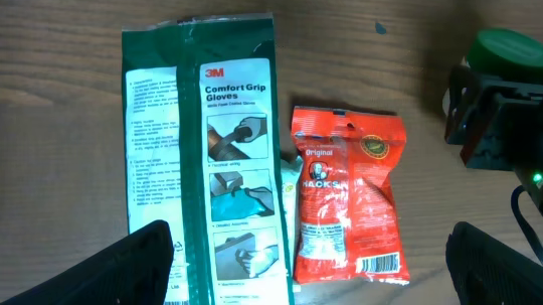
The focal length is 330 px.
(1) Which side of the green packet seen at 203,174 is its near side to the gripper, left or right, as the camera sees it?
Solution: Right
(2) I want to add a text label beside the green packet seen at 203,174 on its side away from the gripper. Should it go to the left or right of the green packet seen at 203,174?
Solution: Left
